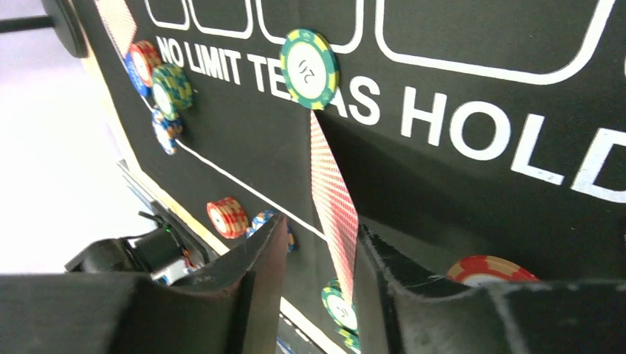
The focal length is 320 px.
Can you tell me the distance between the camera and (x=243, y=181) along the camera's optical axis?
283 mm

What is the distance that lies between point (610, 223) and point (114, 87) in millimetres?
552

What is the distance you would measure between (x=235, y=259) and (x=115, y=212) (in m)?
0.794

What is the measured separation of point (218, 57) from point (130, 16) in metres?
0.156

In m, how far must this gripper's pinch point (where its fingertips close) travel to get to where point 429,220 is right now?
0.055

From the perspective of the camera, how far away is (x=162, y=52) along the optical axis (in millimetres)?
288

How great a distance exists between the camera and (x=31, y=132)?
0.585m

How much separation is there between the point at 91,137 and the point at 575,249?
79.1 cm

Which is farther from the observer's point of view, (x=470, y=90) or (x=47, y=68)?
(x=47, y=68)

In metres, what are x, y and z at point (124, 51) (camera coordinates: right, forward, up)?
(-0.221, 0.360, 0.148)

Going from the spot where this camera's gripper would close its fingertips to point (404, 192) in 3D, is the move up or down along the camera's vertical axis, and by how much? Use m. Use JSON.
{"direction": "up", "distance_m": 0.021}

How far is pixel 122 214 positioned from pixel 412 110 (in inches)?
32.08

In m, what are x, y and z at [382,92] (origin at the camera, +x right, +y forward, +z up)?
(0.028, 0.139, 0.039)

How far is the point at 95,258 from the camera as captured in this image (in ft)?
1.478

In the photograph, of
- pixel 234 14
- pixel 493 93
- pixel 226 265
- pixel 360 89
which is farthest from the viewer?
pixel 234 14

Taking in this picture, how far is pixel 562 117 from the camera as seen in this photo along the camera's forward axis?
0.316 feet

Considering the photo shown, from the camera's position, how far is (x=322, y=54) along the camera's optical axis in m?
0.150

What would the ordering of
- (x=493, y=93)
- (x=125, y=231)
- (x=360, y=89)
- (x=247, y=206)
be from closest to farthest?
1. (x=493, y=93)
2. (x=360, y=89)
3. (x=247, y=206)
4. (x=125, y=231)

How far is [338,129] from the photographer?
0.554 ft

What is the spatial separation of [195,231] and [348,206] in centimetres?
40.1

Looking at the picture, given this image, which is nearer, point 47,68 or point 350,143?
point 350,143

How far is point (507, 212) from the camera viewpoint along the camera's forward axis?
122 mm

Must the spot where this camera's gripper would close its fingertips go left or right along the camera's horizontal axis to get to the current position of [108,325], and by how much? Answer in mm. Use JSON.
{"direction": "left", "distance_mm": 25}

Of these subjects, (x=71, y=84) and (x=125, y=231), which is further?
(x=125, y=231)

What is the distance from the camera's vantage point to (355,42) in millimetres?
138

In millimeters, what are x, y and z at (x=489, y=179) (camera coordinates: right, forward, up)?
(65, 121, 1)

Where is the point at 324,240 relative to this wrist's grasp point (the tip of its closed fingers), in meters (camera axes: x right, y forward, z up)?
(0.006, 0.080, -0.016)
